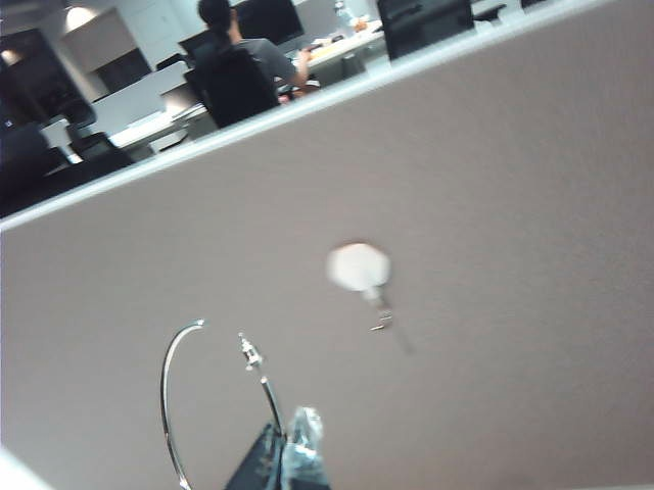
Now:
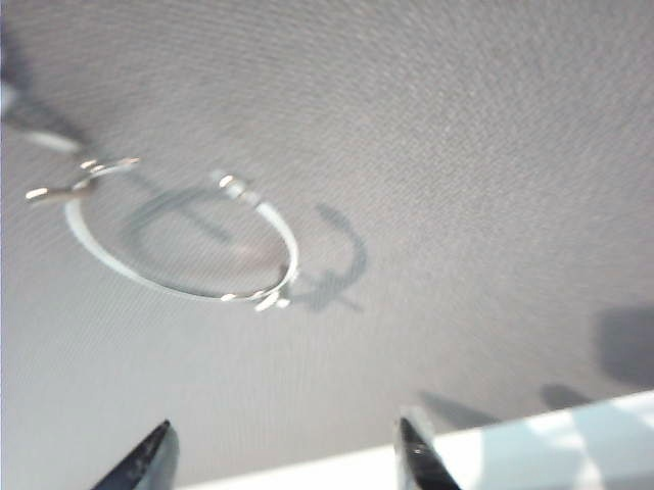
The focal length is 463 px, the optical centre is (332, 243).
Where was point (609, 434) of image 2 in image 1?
out of view
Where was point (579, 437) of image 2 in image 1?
out of view
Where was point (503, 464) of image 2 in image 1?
out of view
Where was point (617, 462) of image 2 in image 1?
out of view
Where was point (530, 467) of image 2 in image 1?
out of view
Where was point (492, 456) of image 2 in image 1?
out of view
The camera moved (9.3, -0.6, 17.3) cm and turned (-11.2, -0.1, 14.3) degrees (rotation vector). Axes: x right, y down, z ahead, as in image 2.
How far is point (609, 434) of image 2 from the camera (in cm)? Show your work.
Same point in image 1: out of view, so can't triangulate
Depth by eye ~ 21.0 cm
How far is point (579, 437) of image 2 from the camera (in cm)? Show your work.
Same point in image 1: out of view, so can't triangulate
Depth by eye ~ 21.6 cm
